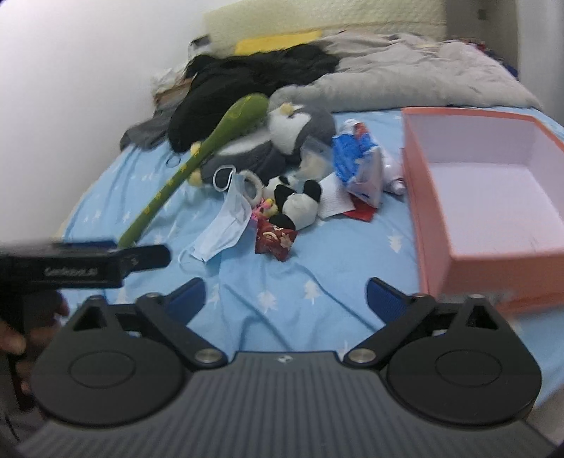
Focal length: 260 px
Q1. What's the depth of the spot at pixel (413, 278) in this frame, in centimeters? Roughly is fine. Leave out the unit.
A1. 30

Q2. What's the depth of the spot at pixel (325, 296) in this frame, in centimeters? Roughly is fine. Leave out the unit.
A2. 31

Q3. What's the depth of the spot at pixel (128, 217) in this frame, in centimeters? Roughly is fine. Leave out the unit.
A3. 55

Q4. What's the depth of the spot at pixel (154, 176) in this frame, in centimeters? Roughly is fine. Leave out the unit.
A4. 67

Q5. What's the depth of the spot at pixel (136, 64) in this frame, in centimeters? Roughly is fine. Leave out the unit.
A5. 143

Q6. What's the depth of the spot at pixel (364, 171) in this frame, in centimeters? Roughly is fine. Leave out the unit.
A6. 36

